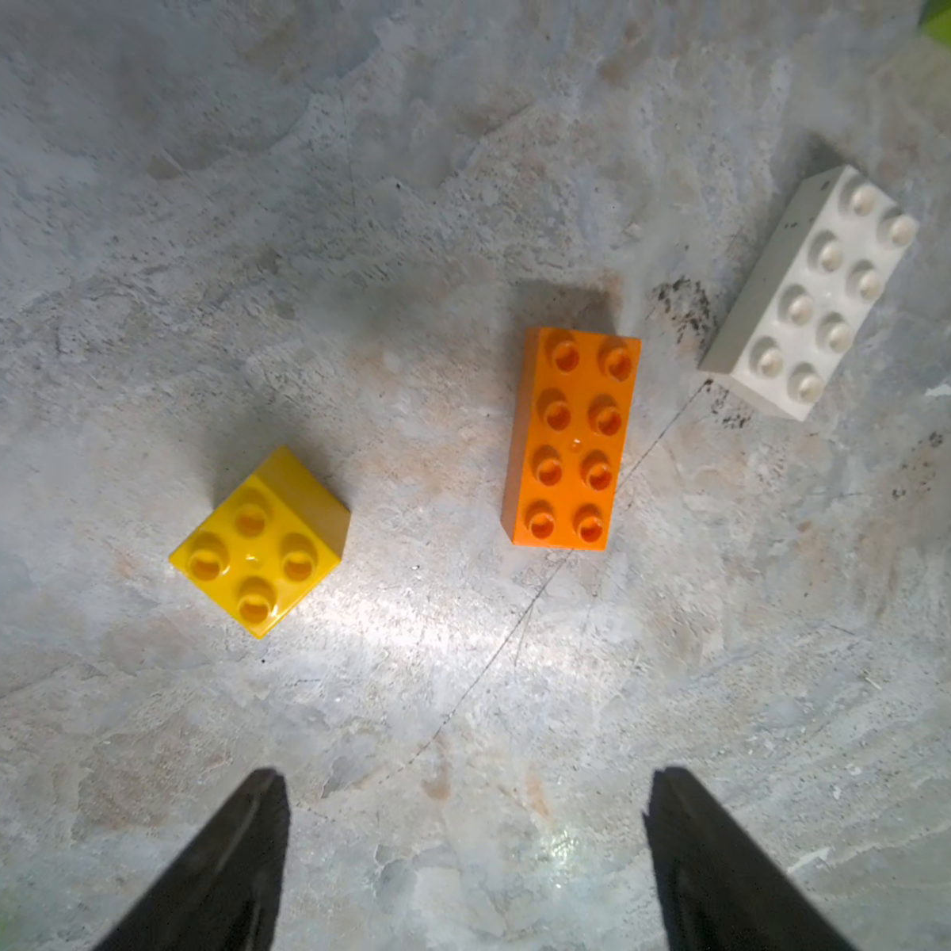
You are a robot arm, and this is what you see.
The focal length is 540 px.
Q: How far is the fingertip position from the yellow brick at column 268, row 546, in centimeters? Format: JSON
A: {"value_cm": 7.7}
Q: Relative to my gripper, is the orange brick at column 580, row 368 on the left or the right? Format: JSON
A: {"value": "right"}
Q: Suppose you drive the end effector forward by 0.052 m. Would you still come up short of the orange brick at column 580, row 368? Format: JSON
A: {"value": true}
